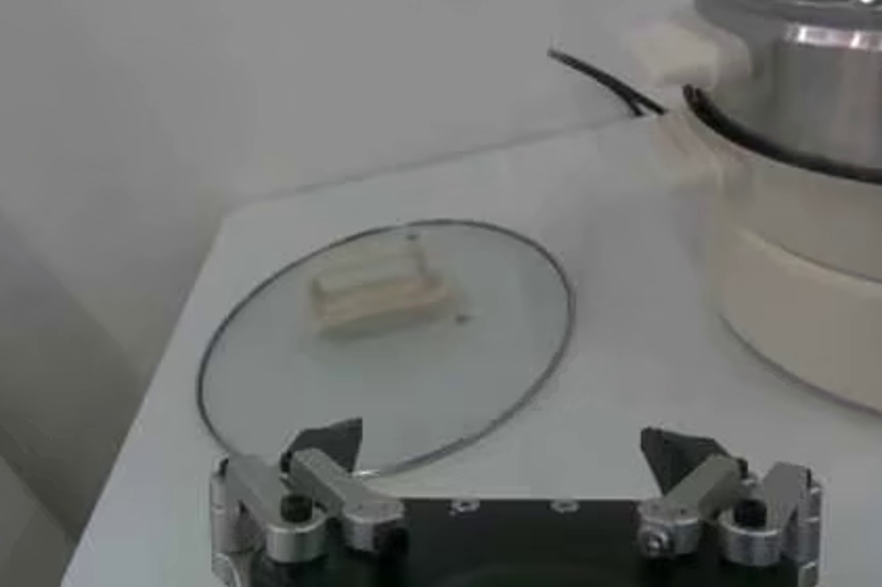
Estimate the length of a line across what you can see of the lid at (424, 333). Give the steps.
Real size ≈ 26.4 cm
Edges: (210, 431), (561, 271)
Size in pixels = √((561 - 210)² + (431 - 271)²) = 386 px
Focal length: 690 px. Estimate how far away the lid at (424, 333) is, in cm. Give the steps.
Depth = focal length · real size / size in pixels = 690 · 26.4 / 386 = 47.2 cm
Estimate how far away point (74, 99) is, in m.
0.647
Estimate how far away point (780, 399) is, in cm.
37.7
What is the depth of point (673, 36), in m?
0.340
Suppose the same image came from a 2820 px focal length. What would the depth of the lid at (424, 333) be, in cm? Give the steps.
Depth = focal length · real size / size in pixels = 2820 · 26.4 / 386 = 192.9 cm
